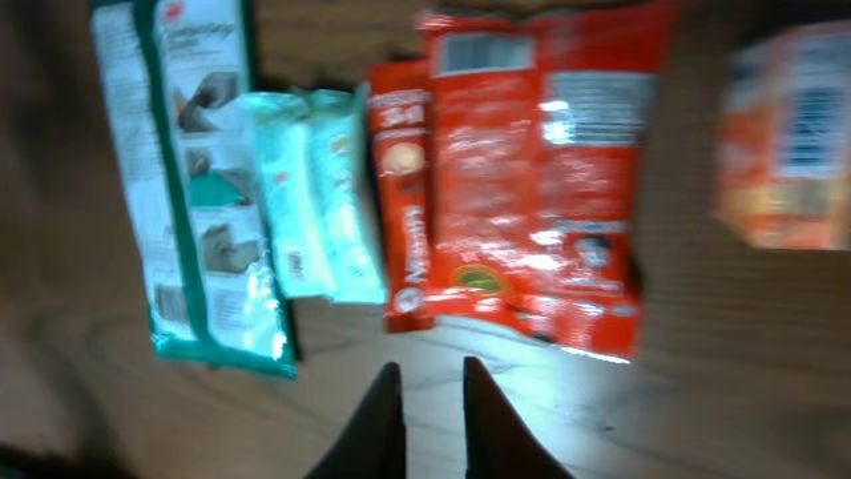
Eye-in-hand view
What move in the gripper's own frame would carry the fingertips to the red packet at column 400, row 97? Left: 0.012 m, then up: 0.044 m, then forward: 0.164 m
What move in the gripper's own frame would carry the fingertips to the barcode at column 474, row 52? Right: 0.023 m, then up: 0.066 m, then forward: 0.141 m
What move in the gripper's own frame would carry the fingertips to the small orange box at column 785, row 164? Right: 0.126 m, then up: 0.033 m, then forward: 0.075 m
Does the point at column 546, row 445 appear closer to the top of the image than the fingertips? No
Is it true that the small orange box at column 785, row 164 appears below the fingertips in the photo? No
